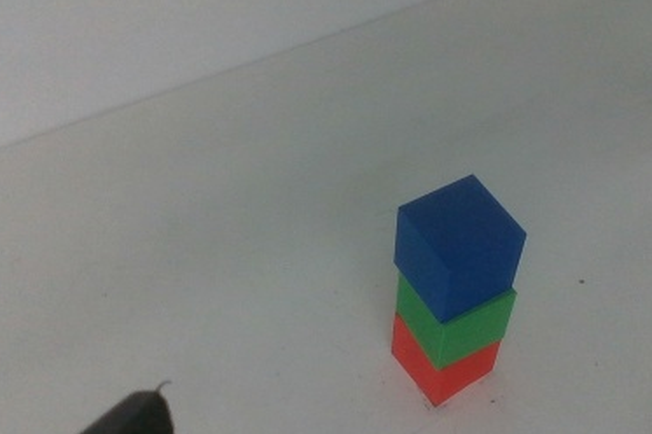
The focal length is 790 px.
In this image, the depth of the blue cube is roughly 40.9 centimetres.
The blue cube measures 7.0 centimetres across.
